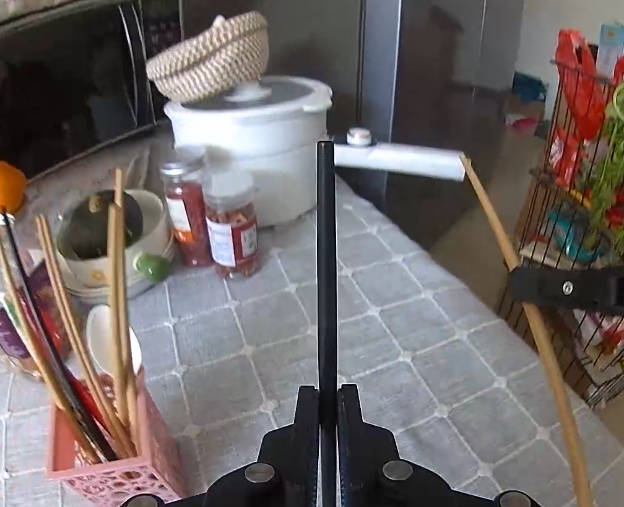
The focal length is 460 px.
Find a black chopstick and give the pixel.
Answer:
(326,278)

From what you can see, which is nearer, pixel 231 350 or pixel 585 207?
pixel 231 350

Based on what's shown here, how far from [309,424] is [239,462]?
9.68 inches

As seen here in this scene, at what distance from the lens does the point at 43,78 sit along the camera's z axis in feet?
1.403

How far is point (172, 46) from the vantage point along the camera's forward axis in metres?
0.571

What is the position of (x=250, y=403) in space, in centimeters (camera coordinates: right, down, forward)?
(-5.8, 13.7, 32.8)

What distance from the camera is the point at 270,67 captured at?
2.344 ft

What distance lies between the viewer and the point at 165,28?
0.542 metres

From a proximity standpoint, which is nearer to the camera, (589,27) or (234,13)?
(234,13)

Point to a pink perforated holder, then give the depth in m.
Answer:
(117, 470), 0.184 m

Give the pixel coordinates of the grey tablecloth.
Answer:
[402, 328]

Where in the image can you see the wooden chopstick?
(557, 377)

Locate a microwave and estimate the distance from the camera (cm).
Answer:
(43, 93), 43.9 cm

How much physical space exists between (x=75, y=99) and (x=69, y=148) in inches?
3.27

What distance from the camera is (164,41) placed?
55.3 centimetres

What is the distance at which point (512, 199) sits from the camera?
1.344 meters

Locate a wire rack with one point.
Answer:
(619, 229)

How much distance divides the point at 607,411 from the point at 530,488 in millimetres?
618

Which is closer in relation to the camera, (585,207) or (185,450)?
(185,450)

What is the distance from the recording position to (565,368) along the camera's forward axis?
19.81 inches

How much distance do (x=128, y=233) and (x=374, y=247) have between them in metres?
0.318

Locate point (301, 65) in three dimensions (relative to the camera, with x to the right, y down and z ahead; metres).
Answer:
(-0.022, -0.361, 0.669)

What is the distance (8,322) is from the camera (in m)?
0.276
